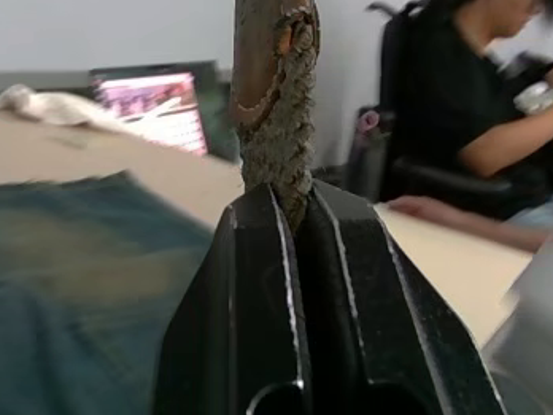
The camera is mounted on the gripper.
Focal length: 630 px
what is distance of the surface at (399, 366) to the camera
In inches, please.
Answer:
Approximately 2.4 in.
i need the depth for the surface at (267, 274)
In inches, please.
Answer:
Approximately 2.8 in.
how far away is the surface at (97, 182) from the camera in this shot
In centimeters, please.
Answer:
Approximately 51.4 cm.
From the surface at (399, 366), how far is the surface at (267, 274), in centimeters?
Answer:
Approximately 1.7 cm.
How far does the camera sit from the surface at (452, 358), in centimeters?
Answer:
Approximately 6.5 cm.
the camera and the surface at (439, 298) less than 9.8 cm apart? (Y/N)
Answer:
Y.
